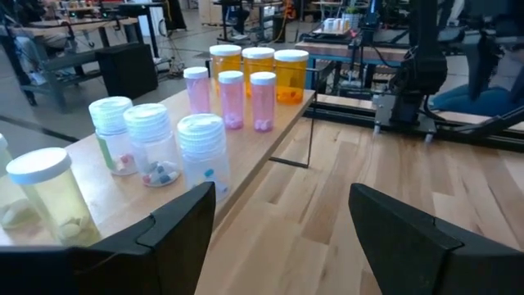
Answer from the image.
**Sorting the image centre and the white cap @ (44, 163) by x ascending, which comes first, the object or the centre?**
the object

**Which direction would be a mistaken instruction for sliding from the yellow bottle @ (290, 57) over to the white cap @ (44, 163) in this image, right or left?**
right

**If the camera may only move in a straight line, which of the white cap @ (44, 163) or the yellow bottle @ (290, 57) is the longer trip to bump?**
the yellow bottle

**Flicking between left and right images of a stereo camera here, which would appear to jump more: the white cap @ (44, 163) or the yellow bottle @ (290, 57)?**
the white cap

